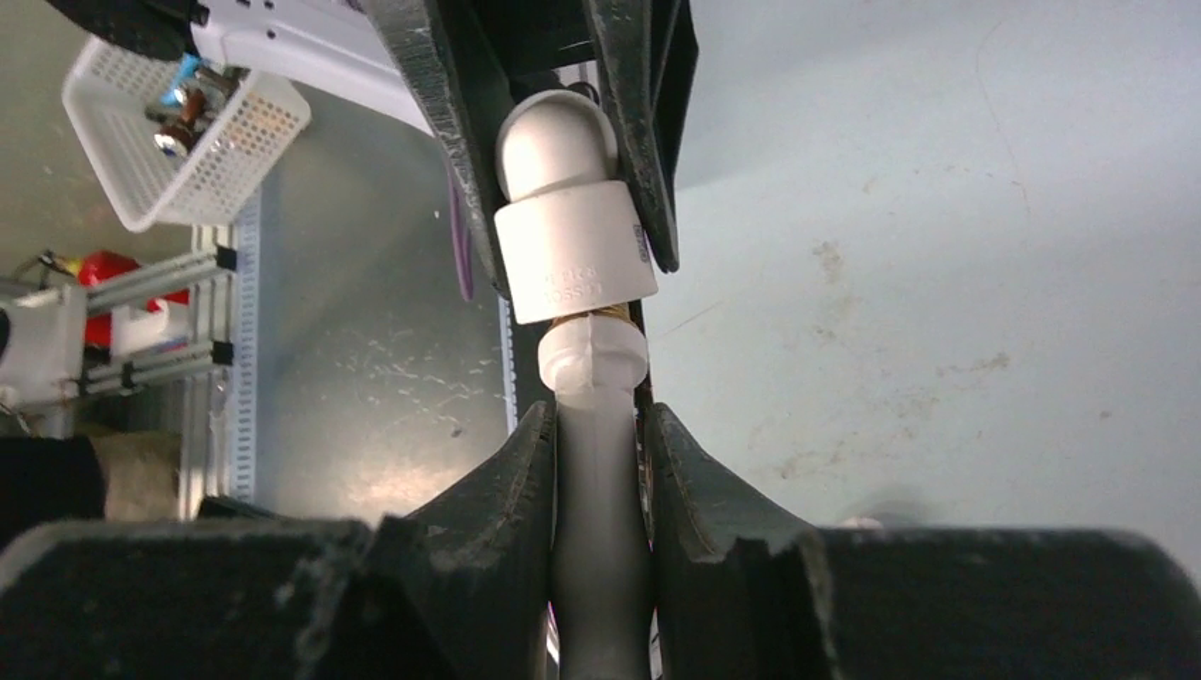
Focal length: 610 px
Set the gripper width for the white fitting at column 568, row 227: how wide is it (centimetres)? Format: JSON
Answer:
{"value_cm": 3.2}
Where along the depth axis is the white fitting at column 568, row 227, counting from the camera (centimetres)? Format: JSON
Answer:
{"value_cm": 14.0}
